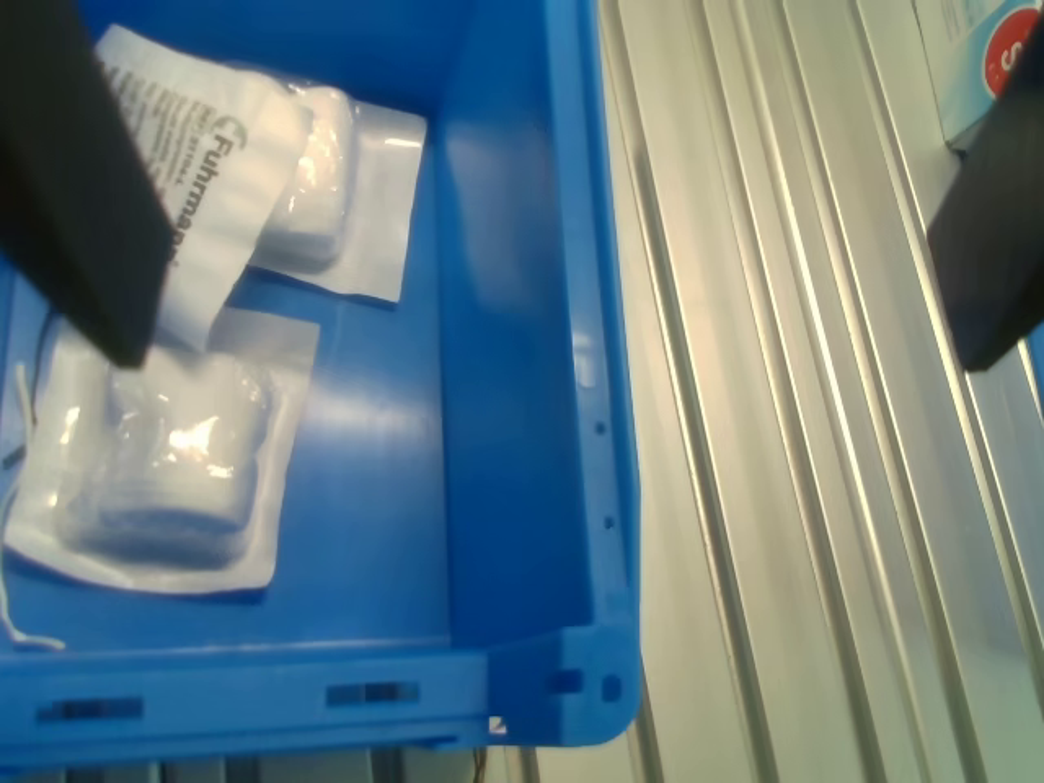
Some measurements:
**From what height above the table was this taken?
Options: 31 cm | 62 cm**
31 cm

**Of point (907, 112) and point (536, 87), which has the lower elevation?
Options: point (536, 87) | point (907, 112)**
point (907, 112)

